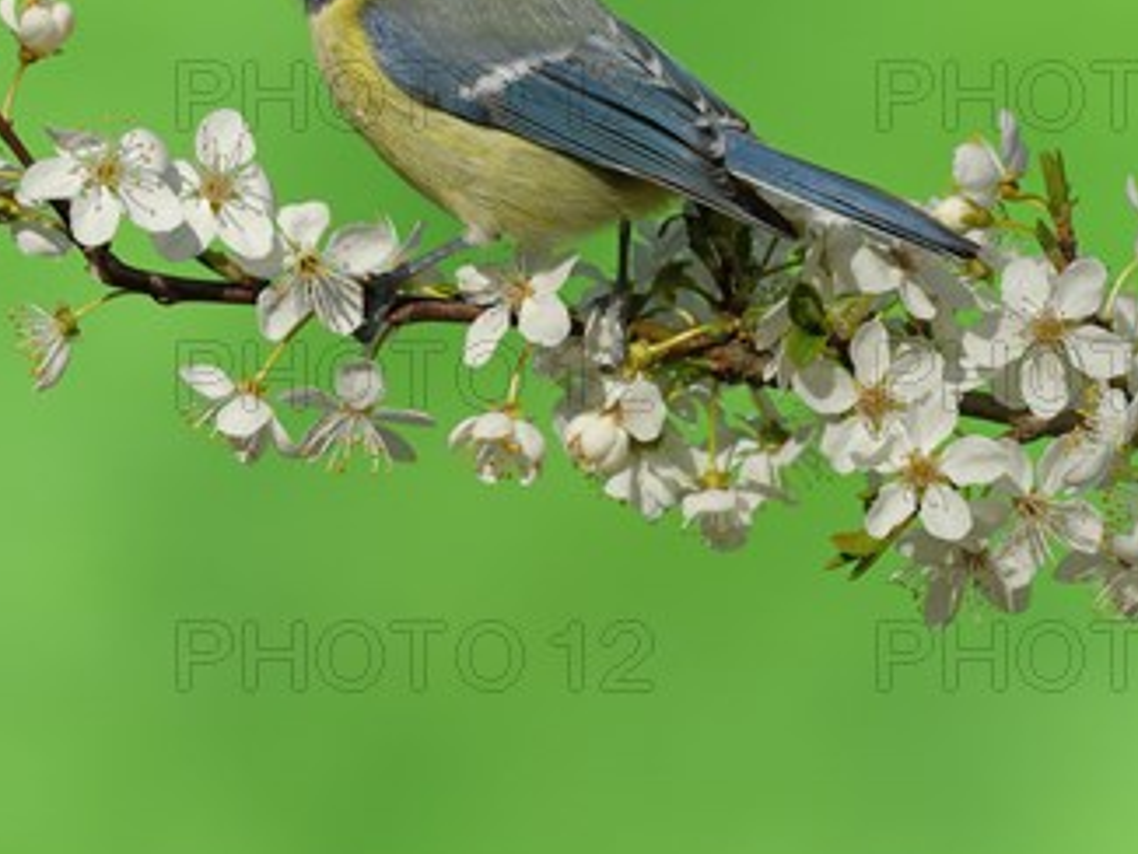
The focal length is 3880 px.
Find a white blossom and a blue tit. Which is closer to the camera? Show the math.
White blossom: pixel (106, 183), depth ≈ 50.3 cm
Blue tit: pixel (523, 75), depth ≈ 61.4 cm
Comparison: 50.3 < 61.4
Closer to the camera: white blossom
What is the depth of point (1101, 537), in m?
0.508
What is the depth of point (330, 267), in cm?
51.7
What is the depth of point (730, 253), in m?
0.535
